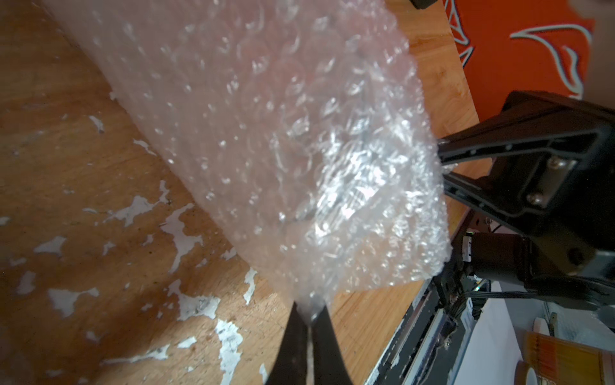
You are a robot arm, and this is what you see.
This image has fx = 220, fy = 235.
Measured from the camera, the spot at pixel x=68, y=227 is 10.0 cm away.
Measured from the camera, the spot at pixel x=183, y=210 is 12.6 cm away.
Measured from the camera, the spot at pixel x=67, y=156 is 10.2 cm away.
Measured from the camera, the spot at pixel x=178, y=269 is 12.2 cm away.
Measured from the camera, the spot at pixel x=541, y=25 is 38.8 cm away.
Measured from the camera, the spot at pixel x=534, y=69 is 41.6 cm away.
